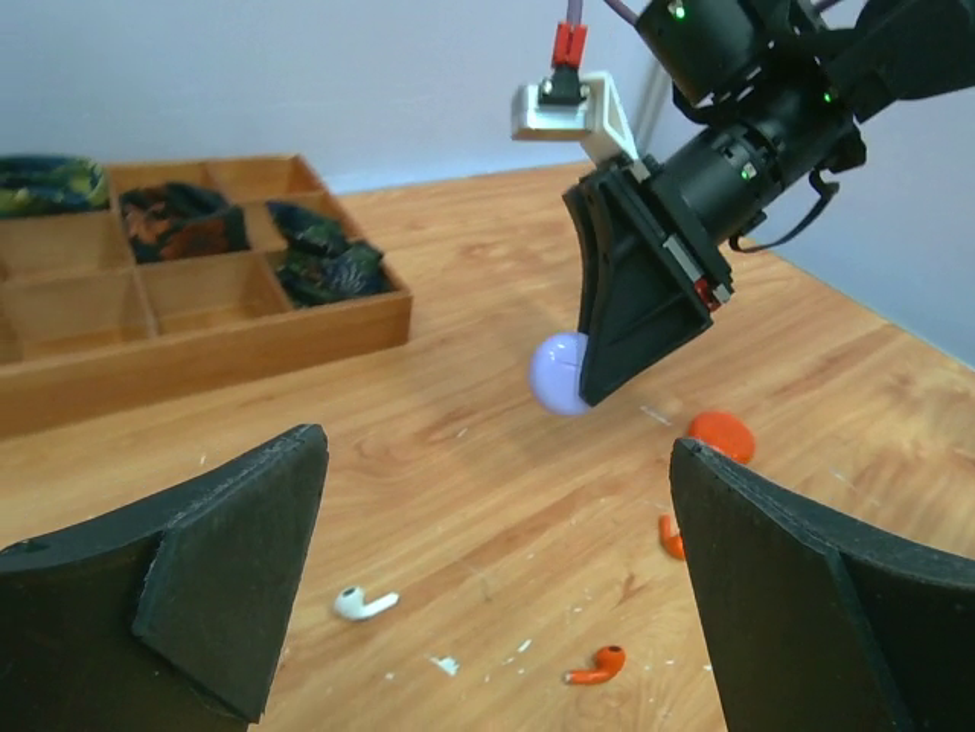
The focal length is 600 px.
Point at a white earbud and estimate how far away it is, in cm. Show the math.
Location: (355, 606)
Endpoints: (334, 603), (395, 603)
Span in pixels = 395 − 334 = 61 px
Real span ≈ 3.2 cm
Depth = focal length × real span ÷ span in pixels = 600 × 3.2 ÷ 61 = 31.5 cm
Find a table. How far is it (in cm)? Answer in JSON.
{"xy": [494, 511], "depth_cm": 37.1}
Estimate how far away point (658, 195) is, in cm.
29.9
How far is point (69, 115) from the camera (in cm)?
48.8
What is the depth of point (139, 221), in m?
0.418
